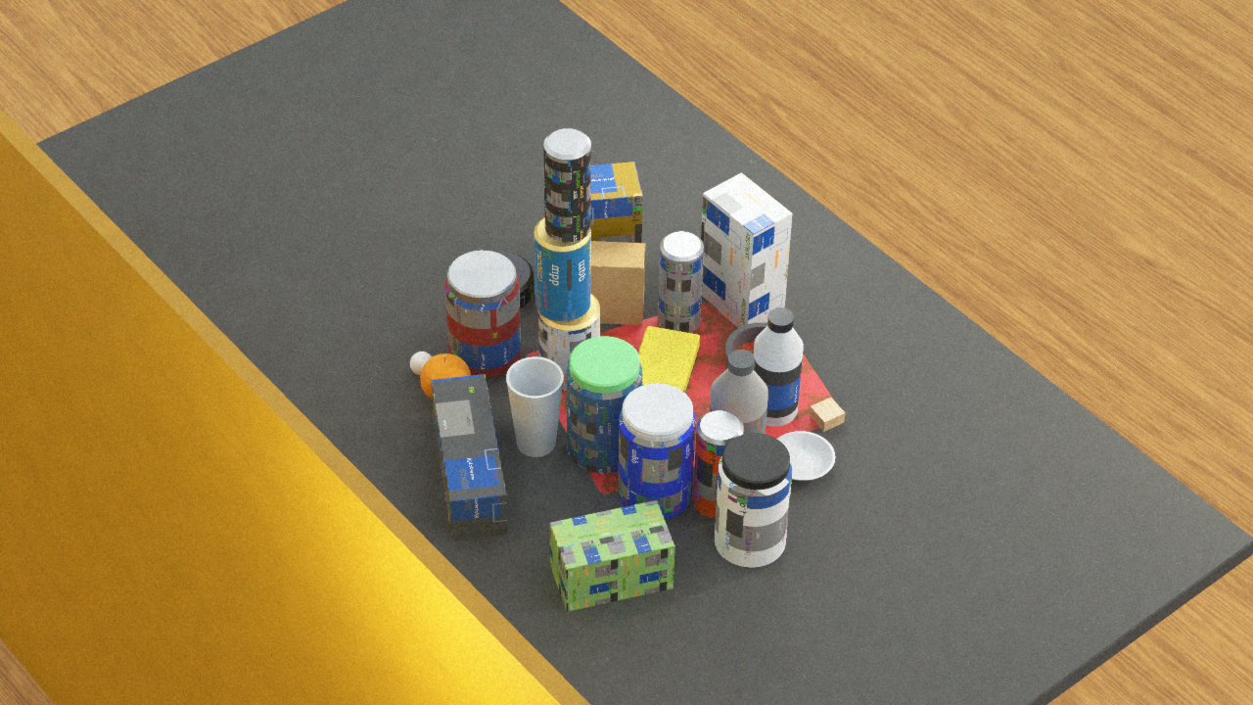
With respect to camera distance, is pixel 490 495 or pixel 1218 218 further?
pixel 1218 218

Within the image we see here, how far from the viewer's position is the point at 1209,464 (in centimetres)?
409.5

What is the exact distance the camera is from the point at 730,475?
106.99 inches

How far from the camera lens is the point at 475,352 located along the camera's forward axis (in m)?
2.979

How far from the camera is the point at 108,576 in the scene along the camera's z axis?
312.8cm

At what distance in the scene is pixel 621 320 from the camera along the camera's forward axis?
308.0cm

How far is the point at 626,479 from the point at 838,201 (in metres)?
1.810

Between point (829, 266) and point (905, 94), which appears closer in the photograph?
point (829, 266)

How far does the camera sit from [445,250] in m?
3.178

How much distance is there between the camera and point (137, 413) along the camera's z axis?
8.900 ft

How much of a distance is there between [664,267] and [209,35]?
2118 mm

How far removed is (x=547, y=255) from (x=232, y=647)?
1.894 ft

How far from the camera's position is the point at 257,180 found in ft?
10.721

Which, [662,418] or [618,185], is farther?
[618,185]

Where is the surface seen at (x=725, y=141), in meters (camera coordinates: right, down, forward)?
(0.134, -0.285, 3.336)

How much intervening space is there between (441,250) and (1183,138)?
2000 millimetres

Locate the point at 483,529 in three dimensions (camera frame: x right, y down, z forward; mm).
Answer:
(-164, 202, 2828)

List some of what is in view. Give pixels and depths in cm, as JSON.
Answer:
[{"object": "ball", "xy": [419, 361], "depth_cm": 299.9}]
